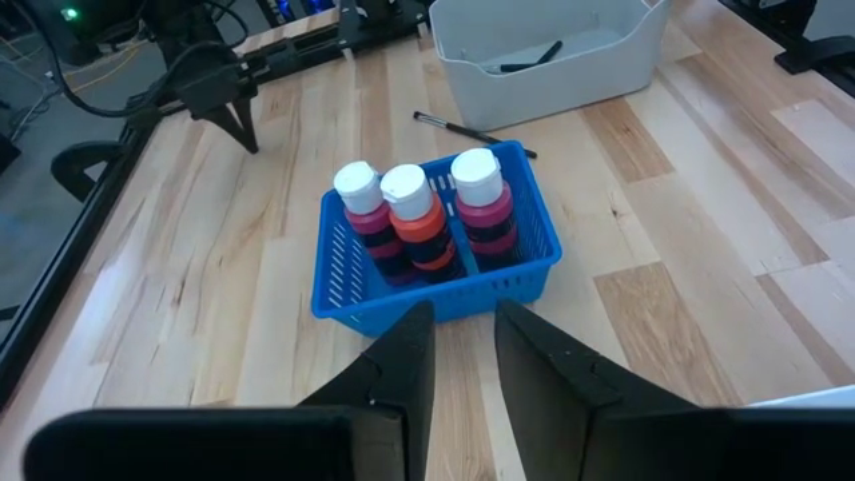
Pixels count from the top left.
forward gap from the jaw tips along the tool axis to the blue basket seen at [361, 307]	13.2 cm
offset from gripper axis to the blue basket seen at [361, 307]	Left 5.1 cm and down 6.8 cm
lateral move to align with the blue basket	Left 5.1 cm
